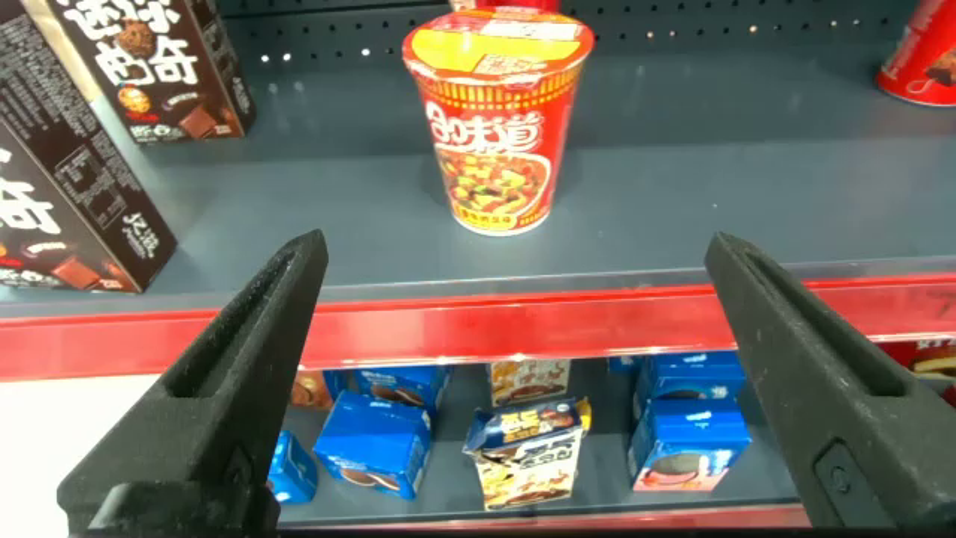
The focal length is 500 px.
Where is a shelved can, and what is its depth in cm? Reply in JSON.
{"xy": [493, 59], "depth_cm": 22.6}
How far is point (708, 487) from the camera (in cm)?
56.7
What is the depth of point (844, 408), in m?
0.08
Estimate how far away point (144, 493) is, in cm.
6.3
